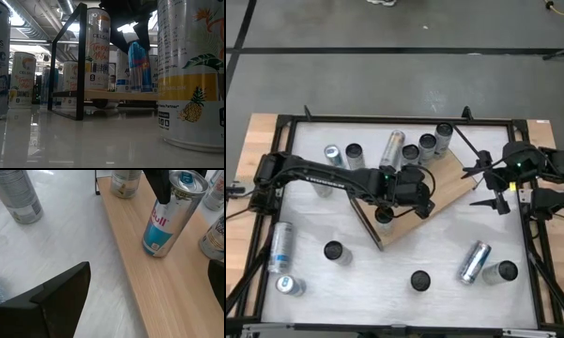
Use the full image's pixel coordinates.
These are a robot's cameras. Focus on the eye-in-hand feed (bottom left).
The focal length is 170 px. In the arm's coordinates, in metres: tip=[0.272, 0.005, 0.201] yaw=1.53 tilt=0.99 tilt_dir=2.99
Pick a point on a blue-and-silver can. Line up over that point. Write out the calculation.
Blue-and-silver can: at (167, 213)
Where the gripper would land: (118, 325)
Gap right in the picture ≈ 0.039 m
Gap up in the picture ≈ 0.099 m
Picture right, in the arm's axes = (cos(yaw), sin(yaw)) = (cos(1.53), sin(1.53)) = (0.041, 0.999)
Picture up, in the arm's axes = (-sin(yaw), cos(yaw)) = (-0.999, 0.041)
Move = gap right · picture right + gap up · picture up = 0.039 · (0.041, 0.999) + 0.099 · (-0.999, 0.041) = (-0.097, 0.043) m
Target = tip + move = (0.272, 0.005) + (-0.097, 0.043) = (0.175, 0.048) m
Distance to move = √((-0.097)² + 0.043²) = 0.106 m
Lined up before moving (within 0.02 m)? 0.106 ≥ 0.02, so no
